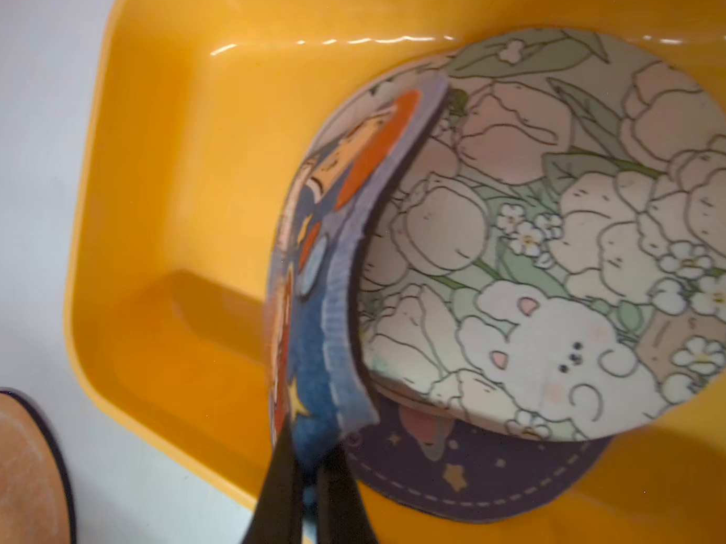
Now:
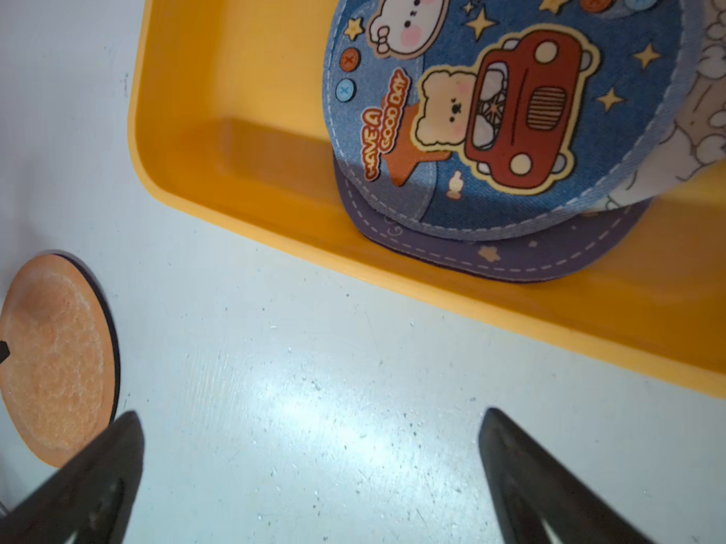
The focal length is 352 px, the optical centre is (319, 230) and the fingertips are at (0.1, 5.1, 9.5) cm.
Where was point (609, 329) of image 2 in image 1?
out of view
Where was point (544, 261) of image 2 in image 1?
[513, 489]
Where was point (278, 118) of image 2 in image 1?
[228, 277]
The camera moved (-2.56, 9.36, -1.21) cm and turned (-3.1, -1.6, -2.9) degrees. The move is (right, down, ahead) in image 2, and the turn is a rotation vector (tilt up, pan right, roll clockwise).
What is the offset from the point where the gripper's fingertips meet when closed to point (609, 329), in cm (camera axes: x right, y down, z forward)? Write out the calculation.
In image 1: out of view, so can't triangulate
Depth ≈ 13.6 cm
Right of the camera ≈ 11.3 cm
Down from the camera ≈ 3.6 cm
Offset = (right, down, depth) − fingertips = (11.3, 3.6, 13.6) − (0.1, 5.1, 9.5) = (11.2, -1.5, 4.1) cm
Would closing now pinch that exact spot? no
